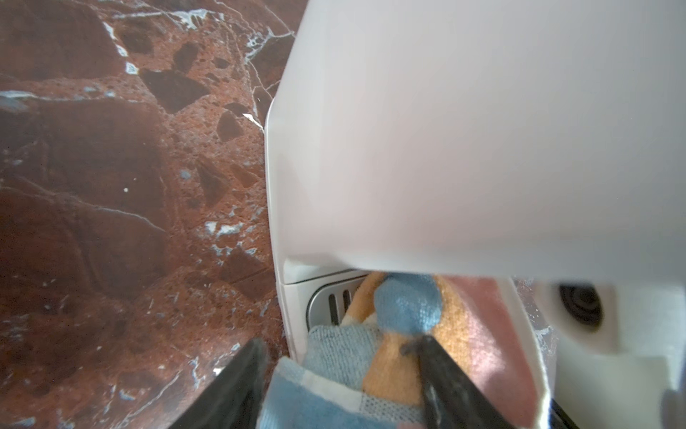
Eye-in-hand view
measured fingertip distance to the drip tray seen at (326, 300) = 6 centimetres
